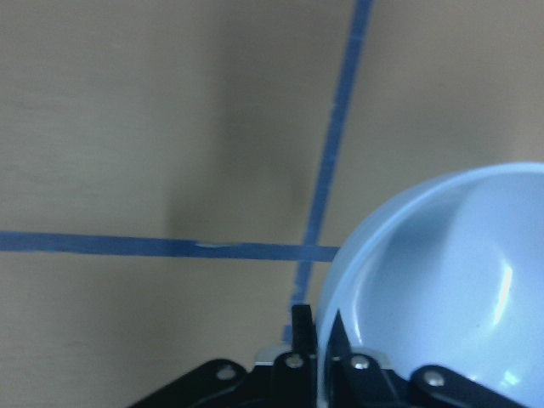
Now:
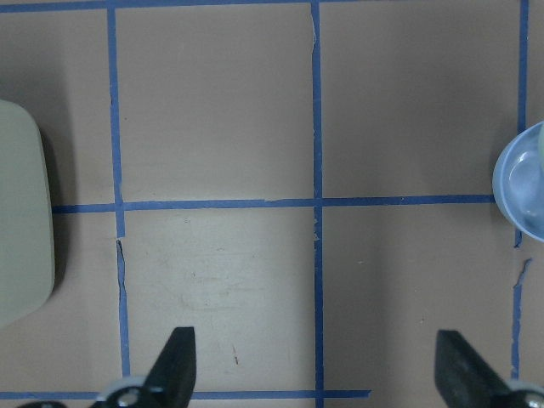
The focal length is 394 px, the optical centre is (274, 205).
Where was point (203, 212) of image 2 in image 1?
out of view
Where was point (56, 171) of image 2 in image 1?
out of view
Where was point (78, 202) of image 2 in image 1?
out of view
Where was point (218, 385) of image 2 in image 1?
out of view
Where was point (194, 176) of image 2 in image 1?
out of view
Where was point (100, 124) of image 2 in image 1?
out of view
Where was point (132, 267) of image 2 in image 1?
out of view
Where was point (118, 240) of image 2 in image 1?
out of view
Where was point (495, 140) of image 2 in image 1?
out of view
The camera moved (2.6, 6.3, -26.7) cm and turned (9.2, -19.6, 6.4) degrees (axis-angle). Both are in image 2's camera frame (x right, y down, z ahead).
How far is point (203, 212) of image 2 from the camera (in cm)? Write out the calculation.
In image 1: out of view, so can't triangulate
Depth by eye ≈ 48.0 cm
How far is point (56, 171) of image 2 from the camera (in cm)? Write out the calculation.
In image 1: out of view, so can't triangulate
Depth by eye ≈ 48.2 cm
